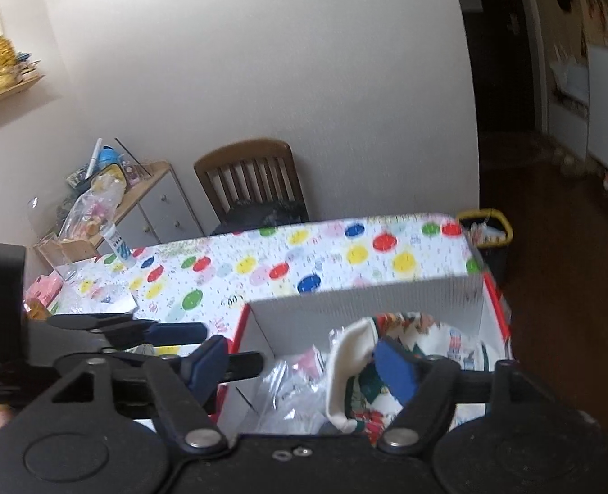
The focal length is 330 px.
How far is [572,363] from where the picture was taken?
89.0 cm

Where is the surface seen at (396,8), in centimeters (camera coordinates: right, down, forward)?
(31.4, -82.7, 91.1)

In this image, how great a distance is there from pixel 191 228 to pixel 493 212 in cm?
134.6

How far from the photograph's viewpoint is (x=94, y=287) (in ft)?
2.46

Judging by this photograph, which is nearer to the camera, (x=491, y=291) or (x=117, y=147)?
(x=491, y=291)

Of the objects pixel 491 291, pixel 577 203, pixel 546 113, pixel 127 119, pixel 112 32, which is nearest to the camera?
pixel 491 291

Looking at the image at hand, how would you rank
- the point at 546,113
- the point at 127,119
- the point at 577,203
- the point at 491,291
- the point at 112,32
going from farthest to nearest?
the point at 546,113 > the point at 577,203 > the point at 127,119 > the point at 112,32 > the point at 491,291

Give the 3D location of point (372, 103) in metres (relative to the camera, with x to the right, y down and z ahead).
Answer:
(0.251, -0.531, 1.143)

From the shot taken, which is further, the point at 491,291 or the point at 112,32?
the point at 112,32

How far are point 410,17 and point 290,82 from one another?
0.51 metres

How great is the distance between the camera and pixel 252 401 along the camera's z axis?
0.34 meters

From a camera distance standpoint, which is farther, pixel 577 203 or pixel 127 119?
pixel 577 203

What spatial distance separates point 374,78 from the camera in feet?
3.56

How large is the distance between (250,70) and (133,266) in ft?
2.68

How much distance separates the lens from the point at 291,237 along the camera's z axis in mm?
671

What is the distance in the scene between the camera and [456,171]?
4.088ft

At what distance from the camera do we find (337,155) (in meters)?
1.28

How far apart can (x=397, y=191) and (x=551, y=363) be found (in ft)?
3.04

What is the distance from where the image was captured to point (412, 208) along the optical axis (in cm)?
137.6

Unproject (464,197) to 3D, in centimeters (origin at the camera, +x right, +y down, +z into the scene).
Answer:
(67.9, -21.7, 130.5)

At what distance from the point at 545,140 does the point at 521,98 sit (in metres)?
0.41

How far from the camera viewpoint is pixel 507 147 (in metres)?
2.27

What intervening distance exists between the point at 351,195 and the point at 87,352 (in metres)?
1.29
